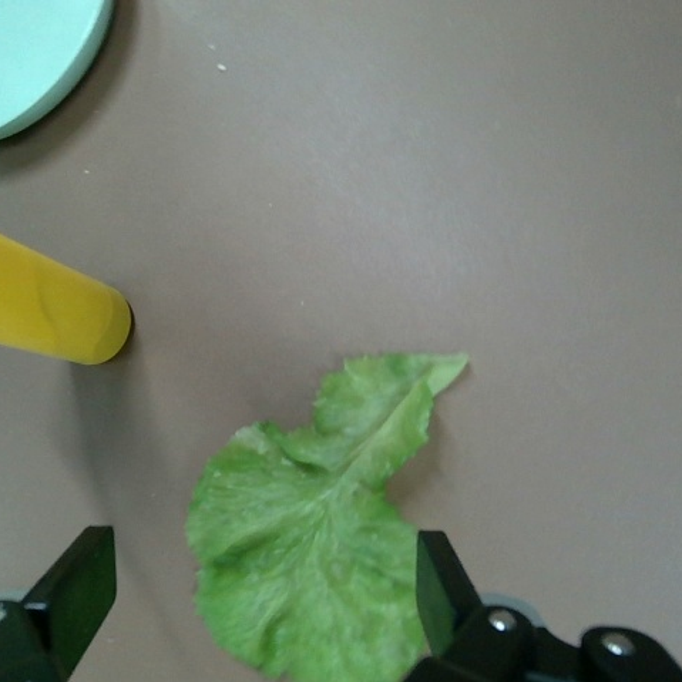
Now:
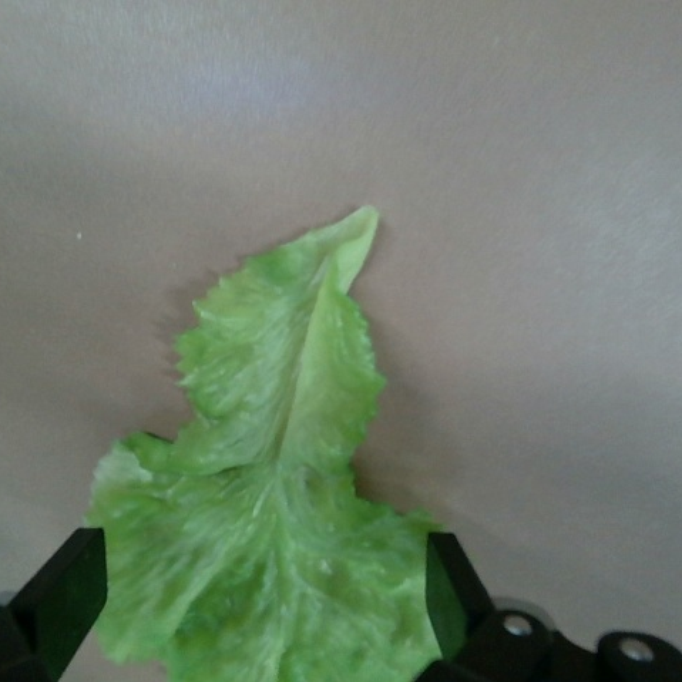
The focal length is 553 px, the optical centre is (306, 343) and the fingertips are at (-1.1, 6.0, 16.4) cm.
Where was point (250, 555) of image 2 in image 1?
[296, 529]
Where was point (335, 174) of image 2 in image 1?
[455, 331]
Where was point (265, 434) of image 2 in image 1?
[344, 455]
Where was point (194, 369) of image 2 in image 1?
[324, 398]
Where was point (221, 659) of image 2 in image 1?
[241, 588]
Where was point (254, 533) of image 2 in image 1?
[306, 513]
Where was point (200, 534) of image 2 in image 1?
[275, 494]
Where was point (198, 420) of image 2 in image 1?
[311, 429]
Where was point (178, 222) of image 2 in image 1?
[358, 318]
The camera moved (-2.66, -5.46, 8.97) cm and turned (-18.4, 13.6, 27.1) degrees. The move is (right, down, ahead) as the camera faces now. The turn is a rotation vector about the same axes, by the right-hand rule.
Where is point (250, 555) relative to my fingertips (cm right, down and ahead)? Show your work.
Same point in image 1: (296, 529)
Lens distortion: small
Without the rotation = (296, 529) rotated by (18.4, -13.6, -27.1) degrees = (213, 367)
Parallax in y = 367 - 555 = -188 px
Pixels from centre = 367 - 343 = 24 px
Depth = (focal length · move down - pixels from centre · move ahead) / parallax = (553 · (-5.46) - 24 · 8.97) / (-188) = (-3019.38 - 215.28) / (-188) = -3234.66 / (-188) = 17.2 cm
Right of the camera = (x - centre x) · depth / focal length = (250 - 306) · 17.2 / 553 = -1.7 cm
Down from the camera = (y - centre y) · depth / focal length = (555 - 343) · 17.2 / 553 = 6.6 cm
Offset = (right, down, depth) - fingertips = (-1.7, 6.6, 17.2) - (-1.1, 6.0, 16.4) = (-0.6, 0.6, 0.8) cm
Would the fingertips close on that exact spot? maybe
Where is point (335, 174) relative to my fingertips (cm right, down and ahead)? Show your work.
Same point in image 1: (455, 331)
Lens distortion: small
Without the rotation = (455, 331) rotated by (18.4, -13.6, -27.1) degrees = (264, 115)
Parallax in x = 264 - 335 = -71 px
Pixels from centre = 264 - 306 = -42 px
Depth = (focal length · move right - pixels from centre · move ahead) / parallax = (553 · (-2.66) - (-42) · 8.97) / (-71) = (-1470.98 - (-376.74)) / (-71) = -1094.24 / (-71) = 15.4 cm
Right of the camera = (x - centre x) · depth / focal length = (335 - 306) · 15.4 / 553 = 0.8 cm
Down from the camera = (y - centre y) · depth / focal length = (174 - 343) · 15.4 / 553 = -4.7 cm
Offset = (right, down, depth) - fingertips = (0.8, -4.7, 15.4) - (-1.1, 6.0, 16.4) = (1.9, -10.7, -1.0) cm
Would the fingertips close on that exact spot? no
